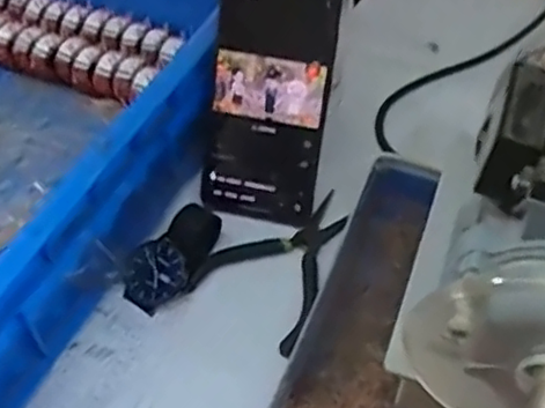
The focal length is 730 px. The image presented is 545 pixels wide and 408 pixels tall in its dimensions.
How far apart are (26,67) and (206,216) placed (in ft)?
0.705

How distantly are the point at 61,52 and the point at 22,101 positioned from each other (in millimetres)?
51

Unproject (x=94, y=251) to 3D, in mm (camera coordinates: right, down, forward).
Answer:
(-106, 28, 441)

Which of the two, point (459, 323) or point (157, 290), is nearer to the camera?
point (459, 323)

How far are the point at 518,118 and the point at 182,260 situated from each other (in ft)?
0.820

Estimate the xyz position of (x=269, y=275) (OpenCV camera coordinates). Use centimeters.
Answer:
(-0.2, 4.6, 46.8)

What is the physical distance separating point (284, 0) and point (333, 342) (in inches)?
8.36

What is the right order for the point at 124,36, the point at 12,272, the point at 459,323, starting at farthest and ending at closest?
the point at 124,36, the point at 12,272, the point at 459,323

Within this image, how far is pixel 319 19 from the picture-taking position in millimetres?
448

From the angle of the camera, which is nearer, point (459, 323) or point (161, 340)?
point (459, 323)

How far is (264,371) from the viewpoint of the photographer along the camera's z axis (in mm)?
428

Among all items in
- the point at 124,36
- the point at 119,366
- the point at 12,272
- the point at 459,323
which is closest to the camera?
the point at 459,323

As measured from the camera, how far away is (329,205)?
50.9 cm

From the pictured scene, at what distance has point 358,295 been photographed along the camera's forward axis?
1.441 feet

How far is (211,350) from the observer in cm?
43.7

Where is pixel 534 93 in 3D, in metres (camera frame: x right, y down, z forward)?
(0.102, -0.043, 0.280)

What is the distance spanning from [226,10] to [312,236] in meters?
0.158

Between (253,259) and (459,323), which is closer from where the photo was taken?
(459,323)

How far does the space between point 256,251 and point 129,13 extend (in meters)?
0.232

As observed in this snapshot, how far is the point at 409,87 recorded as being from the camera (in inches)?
22.72

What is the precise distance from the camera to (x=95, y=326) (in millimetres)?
451

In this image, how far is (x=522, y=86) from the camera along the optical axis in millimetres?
283

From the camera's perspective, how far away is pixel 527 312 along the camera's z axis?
27.7 cm
